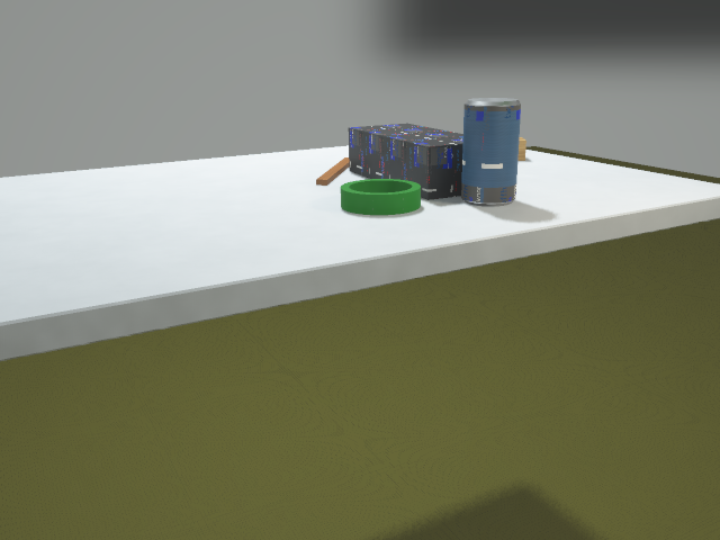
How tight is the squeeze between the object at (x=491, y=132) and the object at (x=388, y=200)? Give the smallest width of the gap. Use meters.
0.05 meters
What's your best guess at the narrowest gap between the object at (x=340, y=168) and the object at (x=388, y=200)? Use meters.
0.10 meters
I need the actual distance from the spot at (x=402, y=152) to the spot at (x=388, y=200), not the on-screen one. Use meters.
0.14 meters
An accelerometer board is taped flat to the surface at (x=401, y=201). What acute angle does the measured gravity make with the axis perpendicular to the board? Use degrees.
90°
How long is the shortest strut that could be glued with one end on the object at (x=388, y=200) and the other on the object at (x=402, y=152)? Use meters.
0.02 meters
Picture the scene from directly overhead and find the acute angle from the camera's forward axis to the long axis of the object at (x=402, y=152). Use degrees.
25°
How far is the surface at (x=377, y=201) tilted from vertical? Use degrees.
0°
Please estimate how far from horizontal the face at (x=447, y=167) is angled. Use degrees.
90°
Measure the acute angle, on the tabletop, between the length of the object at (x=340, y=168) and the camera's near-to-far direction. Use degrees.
11°
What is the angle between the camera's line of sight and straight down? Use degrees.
72°
